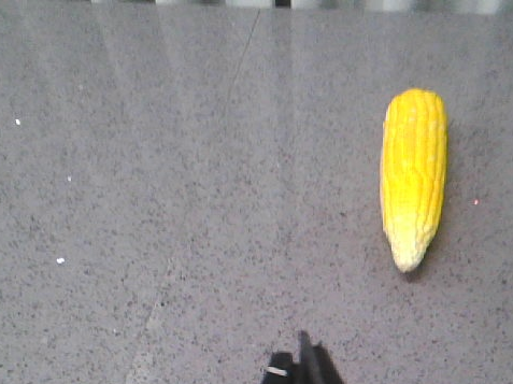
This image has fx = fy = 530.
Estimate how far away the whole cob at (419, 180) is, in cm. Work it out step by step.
Real size ≈ 4.8 cm
Edge pixels: (380, 180), (445, 180)
Size in pixels = 445 - 380 = 65 px
Depth = focal length × real size / size in pixels = 530 × 4.8 / 65 = 39.1 cm
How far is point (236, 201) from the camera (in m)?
0.430
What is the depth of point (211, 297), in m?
0.366
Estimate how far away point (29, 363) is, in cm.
33.4
